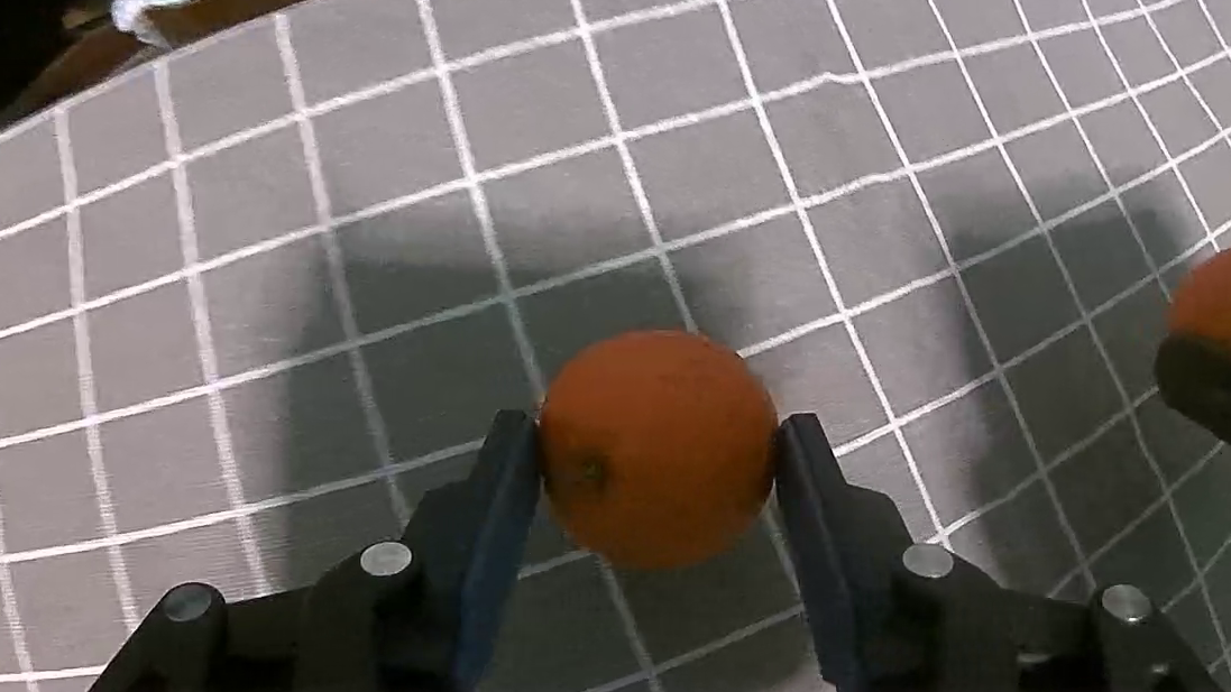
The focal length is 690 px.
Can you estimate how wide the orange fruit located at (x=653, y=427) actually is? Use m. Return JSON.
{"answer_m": 0.038}
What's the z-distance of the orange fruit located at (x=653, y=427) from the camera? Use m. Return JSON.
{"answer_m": 0.108}
